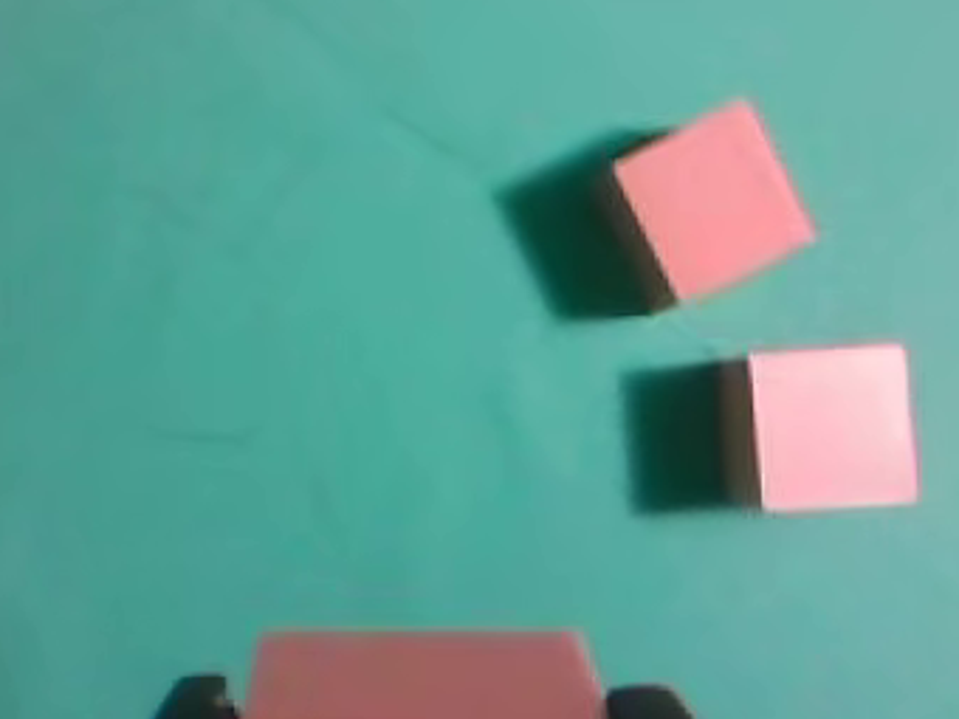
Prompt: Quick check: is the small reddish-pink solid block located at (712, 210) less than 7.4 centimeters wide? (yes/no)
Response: Yes

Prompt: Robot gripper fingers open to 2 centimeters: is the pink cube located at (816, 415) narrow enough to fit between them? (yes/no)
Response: No

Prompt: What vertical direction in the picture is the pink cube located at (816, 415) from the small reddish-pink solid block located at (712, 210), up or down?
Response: Down

